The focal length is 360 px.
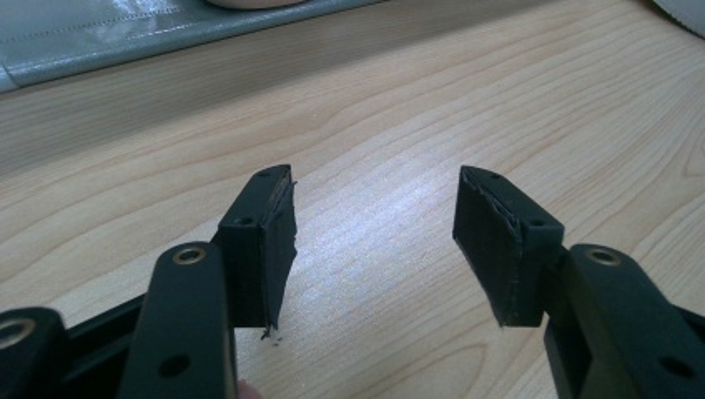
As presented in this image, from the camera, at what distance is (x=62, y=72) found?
164 mm

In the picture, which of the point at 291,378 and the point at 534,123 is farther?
the point at 534,123

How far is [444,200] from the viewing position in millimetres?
171

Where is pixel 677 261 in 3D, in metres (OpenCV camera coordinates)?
(0.163, 0.032, 0.179)

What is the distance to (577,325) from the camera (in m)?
0.066

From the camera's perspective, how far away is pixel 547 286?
77 mm

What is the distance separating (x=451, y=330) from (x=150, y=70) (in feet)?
0.603

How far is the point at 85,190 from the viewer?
0.464 ft

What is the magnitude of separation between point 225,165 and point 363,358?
0.098 meters

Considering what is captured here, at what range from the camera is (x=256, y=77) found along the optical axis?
0.188 m

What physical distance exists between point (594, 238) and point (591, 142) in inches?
2.66

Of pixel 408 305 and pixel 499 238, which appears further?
pixel 408 305

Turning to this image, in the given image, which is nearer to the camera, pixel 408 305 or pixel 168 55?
pixel 408 305

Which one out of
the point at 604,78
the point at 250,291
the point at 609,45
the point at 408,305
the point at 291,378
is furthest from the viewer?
the point at 609,45

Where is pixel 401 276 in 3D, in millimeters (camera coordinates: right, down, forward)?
(21, 32, 148)

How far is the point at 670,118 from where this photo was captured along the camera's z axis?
0.783 feet

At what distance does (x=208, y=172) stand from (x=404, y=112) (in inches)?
4.16

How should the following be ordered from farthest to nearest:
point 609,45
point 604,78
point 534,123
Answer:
point 609,45 > point 604,78 > point 534,123

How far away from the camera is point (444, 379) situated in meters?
0.131

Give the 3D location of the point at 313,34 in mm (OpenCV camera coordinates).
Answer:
(-22, -98, 214)

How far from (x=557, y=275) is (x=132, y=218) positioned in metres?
0.144

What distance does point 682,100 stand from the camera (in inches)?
9.91

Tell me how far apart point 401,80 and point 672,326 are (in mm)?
178
